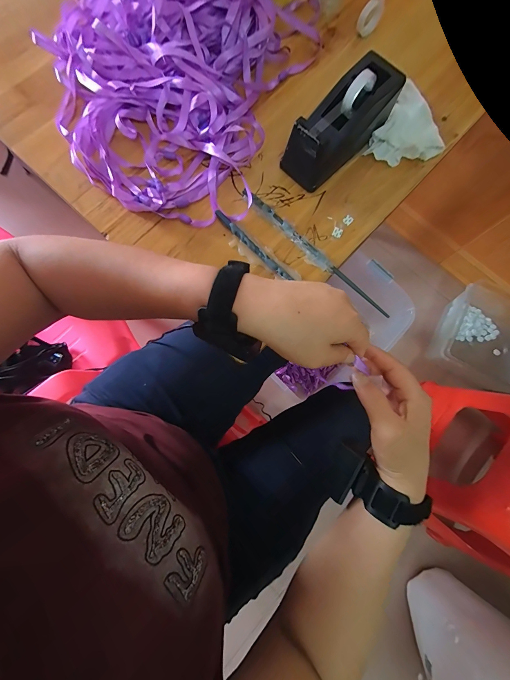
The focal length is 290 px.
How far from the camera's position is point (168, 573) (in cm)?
20.8

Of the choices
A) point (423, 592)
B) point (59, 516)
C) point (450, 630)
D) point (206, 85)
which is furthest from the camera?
point (423, 592)

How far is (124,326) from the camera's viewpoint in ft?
2.55

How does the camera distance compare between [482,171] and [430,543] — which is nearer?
[482,171]

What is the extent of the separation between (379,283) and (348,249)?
1.895 ft

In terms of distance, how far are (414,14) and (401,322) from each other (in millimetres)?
645

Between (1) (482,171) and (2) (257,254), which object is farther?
(1) (482,171)

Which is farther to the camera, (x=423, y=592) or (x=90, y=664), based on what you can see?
(x=423, y=592)

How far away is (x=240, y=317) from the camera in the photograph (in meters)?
0.23

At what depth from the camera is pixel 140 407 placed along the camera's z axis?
432 mm

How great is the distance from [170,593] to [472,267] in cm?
127.3

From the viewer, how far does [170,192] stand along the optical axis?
0.36 metres

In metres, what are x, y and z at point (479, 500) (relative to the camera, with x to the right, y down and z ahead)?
(0.469, 0.336, 0.599)

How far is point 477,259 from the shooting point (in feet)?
3.32

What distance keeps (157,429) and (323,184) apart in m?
0.40

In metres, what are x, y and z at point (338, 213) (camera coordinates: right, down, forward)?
(0.107, -0.162, 0.368)

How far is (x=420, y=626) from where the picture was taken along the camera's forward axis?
0.86 meters

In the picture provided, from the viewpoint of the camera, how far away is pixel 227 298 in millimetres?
233

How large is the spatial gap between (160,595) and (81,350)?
0.70 metres

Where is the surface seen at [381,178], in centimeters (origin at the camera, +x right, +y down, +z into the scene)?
(16.7, -21.4, 38.0)

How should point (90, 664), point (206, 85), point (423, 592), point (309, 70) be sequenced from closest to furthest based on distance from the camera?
point (90, 664)
point (206, 85)
point (309, 70)
point (423, 592)

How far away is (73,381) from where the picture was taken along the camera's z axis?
22.10 inches

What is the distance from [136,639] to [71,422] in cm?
16.2
